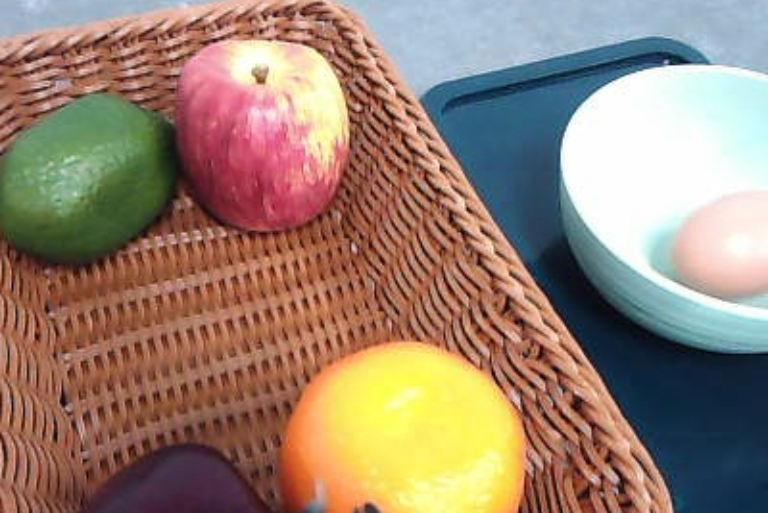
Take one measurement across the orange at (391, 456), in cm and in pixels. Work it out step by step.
Physical size ~ 7.3 cm
Edge pixels: (282, 443), (522, 473)
Apparent size = sqrt((522 - 282)**2 + (473 - 443)**2) = 242 px
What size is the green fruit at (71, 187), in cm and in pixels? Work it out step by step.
Physical size ~ 7.8 cm
Edge pixels: (4, 233), (168, 123)
Apparent size = sqrt((168 - 4)**2 + (233 - 123)**2) = 197 px
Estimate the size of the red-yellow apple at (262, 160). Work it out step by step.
Physical size ~ 7.5 cm
Edge pixels: (262, 41), (262, 229)
Apparent size = 229 - 41 = 188 px
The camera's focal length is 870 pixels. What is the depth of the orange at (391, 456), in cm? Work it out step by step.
Depth = focal length * physical size / apparent size = 870 * 7.3 / 242 = 26.2 cm
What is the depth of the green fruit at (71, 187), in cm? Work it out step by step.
Depth = focal length * physical size / apparent size = 870 * 7.8 / 197 = 34.4 cm
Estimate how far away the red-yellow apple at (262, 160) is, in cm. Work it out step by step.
Depth = focal length * physical size / apparent size = 870 * 7.5 / 188 = 34.7 cm
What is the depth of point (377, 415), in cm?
25.7
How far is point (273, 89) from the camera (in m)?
0.329
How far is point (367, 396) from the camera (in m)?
0.262
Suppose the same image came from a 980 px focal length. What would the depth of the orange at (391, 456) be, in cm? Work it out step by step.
Depth = focal length * physical size / apparent size = 980 * 7.3 / 242 = 29.6 cm
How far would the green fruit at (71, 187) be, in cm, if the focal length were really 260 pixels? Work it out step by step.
Depth = focal length * physical size / apparent size = 260 * 7.8 / 197 = 10.3 cm
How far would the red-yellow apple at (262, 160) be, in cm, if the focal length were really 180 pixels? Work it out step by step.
Depth = focal length * physical size / apparent size = 180 * 7.5 / 188 = 7.2 cm
